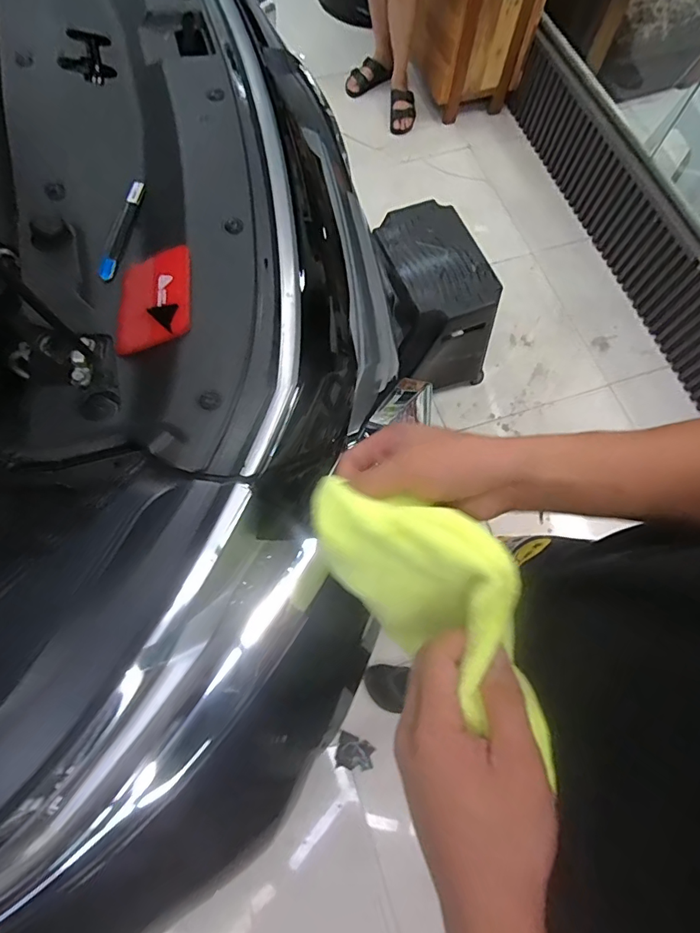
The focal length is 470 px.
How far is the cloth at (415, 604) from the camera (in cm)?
32.3
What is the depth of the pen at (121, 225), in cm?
48.5
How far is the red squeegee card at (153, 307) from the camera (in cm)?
43.4
